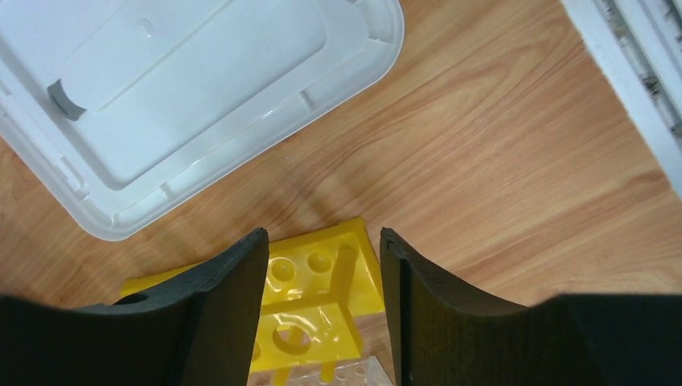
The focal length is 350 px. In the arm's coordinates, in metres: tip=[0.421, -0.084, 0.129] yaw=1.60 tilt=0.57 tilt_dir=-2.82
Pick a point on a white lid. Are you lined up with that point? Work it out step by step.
White lid: pixel (197, 80)
Where the gripper would land: (356, 173)
Error right in the image ≈ -0.109 m
Error up in the image ≈ 0.063 m
Image right, in the arm's axes = (cos(yaw), sin(yaw)) = (cos(1.60), sin(1.60)) = (-0.029, 1.000)
Image up, in the arm's axes = (-sin(yaw), cos(yaw)) = (-1.000, -0.029)
Move = error right · image right + error up · image up = -0.109 · (-0.029, 1.000) + 0.063 · (-1.000, -0.029) = (-0.060, -0.111) m
Target = tip + move = (0.421, -0.084) + (-0.060, -0.111) = (0.361, -0.195) m
Length of the move = √((-0.060)² + (-0.111)²) = 0.126 m
Lined up (within 0.02 m)? 0.126 ≥ 0.02, so no
